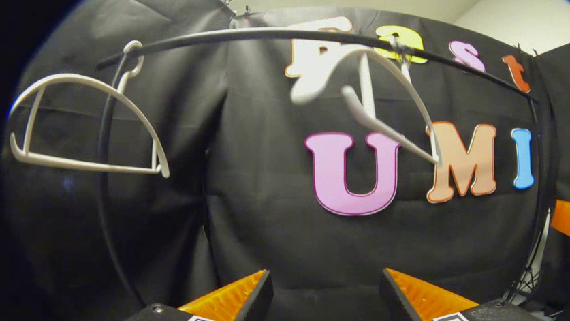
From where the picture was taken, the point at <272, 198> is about 24.4 inches away.
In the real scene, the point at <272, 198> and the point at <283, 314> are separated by 18.1 inches, point to point.
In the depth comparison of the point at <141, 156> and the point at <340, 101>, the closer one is the point at <141, 156>.
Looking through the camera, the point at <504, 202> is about 18.1 inches away.
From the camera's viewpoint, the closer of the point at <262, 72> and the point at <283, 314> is the point at <283, 314>.
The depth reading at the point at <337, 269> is 22.1 inches.
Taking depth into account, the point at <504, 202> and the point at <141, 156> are 43.5 inches apart.
